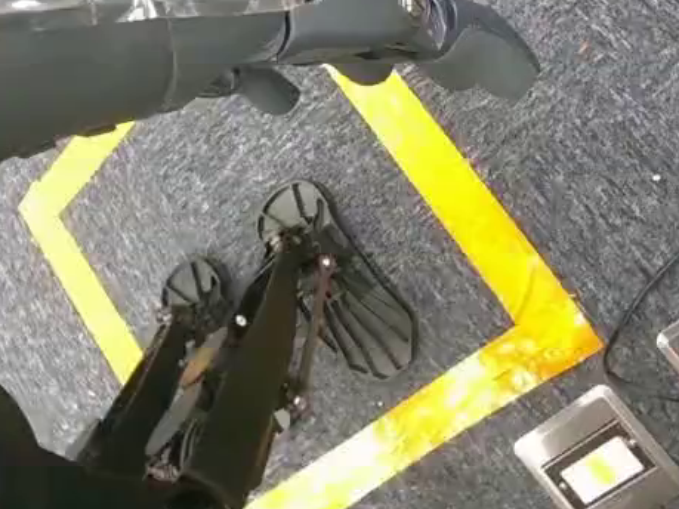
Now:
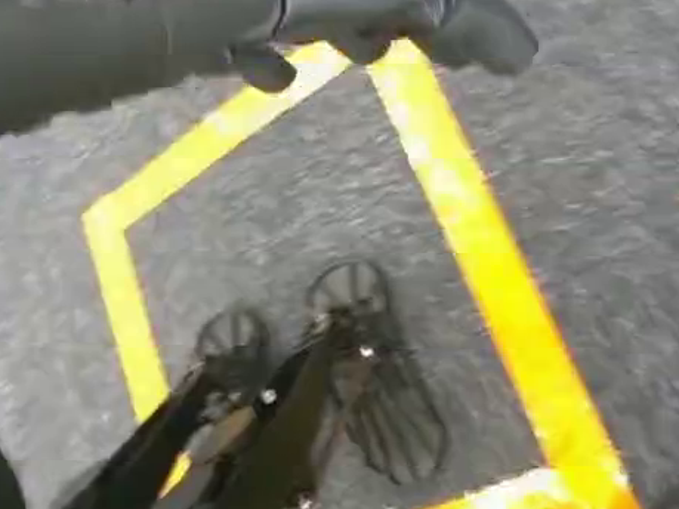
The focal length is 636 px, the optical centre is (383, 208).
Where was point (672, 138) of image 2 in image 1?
out of view
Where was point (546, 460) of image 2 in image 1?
[511, 319]
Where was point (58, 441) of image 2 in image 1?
[51, 429]
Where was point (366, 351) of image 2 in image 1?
[325, 262]
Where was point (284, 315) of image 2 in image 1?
[240, 252]
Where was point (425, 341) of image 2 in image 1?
[379, 241]
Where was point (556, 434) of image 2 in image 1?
[515, 293]
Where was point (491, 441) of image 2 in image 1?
[459, 316]
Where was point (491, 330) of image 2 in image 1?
[438, 215]
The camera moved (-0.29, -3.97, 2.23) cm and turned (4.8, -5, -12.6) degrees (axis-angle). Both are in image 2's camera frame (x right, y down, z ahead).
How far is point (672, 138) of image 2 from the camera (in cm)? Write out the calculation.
In image 1: out of view, so can't triangulate
Depth ≈ 54.9 cm
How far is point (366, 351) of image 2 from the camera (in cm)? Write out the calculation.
In image 1: (325, 262)
Lens distortion: small
With the camera's turn undone = (325, 262) rotated by (-4.8, 5, 12.6) degrees = (364, 307)
Parallax in y = 307 - 351 = -44 px
Pixels from centre = 307 - 208 = 99 px
Depth = (focal length · move down - pixels from centre · move ahead) / parallax = (636 · (-3.97) - 99 · 2.23) / (-44) = (-2524.92 - 220.77) / (-44) = -2745.69 / (-44) = 62.4 cm
